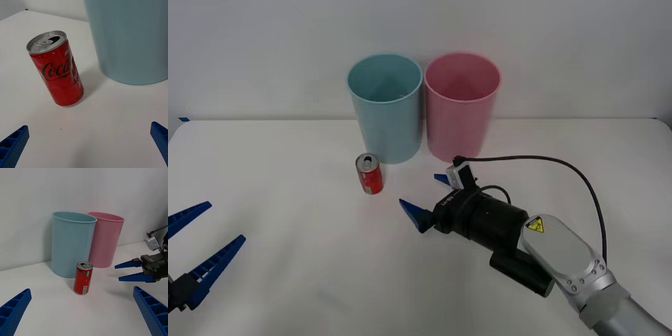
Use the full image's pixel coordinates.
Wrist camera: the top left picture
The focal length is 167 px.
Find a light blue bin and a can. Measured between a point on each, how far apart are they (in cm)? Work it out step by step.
Light blue bin: at (137, 13), depth ~ 18.3 cm
Can: at (57, 69), depth ~ 20.8 cm
Gap across the image ~ 11.2 cm
Depth gap = 20.8 - 18.3 = 2.5 cm
Straight-line distance = sqrt(gap across the image**2 + depth gap**2) = sqrt(11.2**2 + 2.5**2) = 11.5 cm
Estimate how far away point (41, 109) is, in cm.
26.4
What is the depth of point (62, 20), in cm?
53.6
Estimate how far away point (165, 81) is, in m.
0.253
